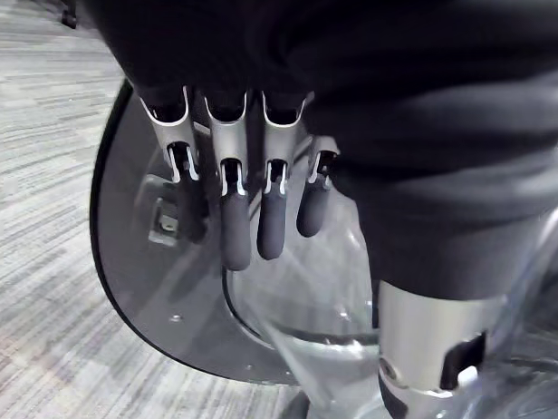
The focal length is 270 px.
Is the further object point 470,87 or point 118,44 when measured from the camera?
point 118,44

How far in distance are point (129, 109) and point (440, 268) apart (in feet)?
0.388

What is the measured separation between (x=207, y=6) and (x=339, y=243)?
0.155m

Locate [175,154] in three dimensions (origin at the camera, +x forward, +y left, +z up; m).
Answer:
(0.109, 0.041, 0.021)

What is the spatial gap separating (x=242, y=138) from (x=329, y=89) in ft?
0.168

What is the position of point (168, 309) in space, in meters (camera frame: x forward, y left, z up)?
(0.189, 0.076, -0.069)

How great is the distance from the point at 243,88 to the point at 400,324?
0.271 feet

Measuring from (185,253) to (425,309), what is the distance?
0.131 metres

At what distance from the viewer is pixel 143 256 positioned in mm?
159

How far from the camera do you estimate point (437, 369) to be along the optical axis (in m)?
0.080

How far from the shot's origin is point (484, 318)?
7.4cm

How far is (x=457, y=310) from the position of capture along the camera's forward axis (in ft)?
0.234

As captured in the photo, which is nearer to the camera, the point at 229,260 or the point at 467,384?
the point at 467,384

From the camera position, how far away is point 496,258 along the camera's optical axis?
64 millimetres

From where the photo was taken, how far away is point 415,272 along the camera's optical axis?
2.74 inches

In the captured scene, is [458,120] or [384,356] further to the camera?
[384,356]

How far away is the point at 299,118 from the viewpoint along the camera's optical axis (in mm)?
98

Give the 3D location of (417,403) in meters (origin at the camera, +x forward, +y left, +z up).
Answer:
(0.088, -0.046, -0.065)

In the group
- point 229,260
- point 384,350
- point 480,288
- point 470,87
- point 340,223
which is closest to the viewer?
point 470,87

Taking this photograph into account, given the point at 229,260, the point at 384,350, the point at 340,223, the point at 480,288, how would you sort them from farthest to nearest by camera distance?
1. the point at 340,223
2. the point at 229,260
3. the point at 384,350
4. the point at 480,288

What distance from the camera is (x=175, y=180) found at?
0.384ft

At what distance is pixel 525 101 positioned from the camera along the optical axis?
0.159 ft

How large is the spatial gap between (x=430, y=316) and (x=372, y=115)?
5.6 cm
